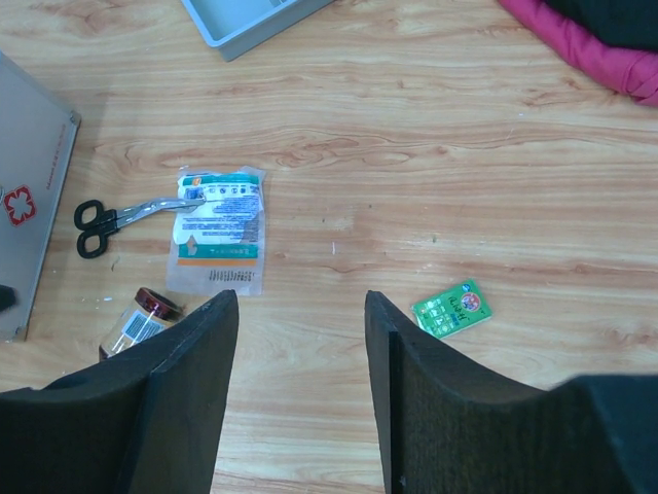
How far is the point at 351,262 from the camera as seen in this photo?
16.02 inches

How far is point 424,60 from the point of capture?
452 mm

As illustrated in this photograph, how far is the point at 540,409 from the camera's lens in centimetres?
4.0

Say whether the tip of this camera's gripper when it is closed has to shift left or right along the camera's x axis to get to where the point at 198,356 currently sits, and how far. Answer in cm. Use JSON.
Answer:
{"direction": "left", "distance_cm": 1.9}

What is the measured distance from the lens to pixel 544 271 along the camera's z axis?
0.384m

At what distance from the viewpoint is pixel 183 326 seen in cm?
10.8

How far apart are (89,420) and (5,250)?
1.457 feet

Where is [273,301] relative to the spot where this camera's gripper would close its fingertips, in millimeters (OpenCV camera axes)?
(-41, 31, 257)

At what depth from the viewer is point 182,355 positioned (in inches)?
3.51

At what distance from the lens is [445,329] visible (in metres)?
0.363

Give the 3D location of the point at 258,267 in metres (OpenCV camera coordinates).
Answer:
(-0.066, 0.019, 0.414)

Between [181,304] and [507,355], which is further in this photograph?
[181,304]

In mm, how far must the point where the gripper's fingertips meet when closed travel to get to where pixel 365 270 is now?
258

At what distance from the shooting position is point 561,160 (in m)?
0.408

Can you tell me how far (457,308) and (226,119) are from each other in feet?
0.977

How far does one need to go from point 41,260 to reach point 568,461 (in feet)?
1.692

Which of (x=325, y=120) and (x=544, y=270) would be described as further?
(x=325, y=120)

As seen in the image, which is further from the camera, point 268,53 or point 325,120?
point 268,53

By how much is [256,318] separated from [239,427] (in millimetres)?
95

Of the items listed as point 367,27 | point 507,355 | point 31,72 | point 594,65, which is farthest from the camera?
point 31,72

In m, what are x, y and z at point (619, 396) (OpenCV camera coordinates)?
(0.022, 0.011, 0.033)

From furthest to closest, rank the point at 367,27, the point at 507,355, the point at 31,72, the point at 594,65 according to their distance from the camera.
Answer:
the point at 31,72, the point at 367,27, the point at 594,65, the point at 507,355

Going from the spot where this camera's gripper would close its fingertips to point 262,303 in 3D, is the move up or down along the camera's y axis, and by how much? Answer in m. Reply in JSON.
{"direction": "down", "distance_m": 0.033}

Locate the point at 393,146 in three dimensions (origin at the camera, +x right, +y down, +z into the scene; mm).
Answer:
(62, -98, 431)

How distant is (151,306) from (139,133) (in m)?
0.206

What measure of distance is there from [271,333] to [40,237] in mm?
261

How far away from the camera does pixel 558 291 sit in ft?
1.240
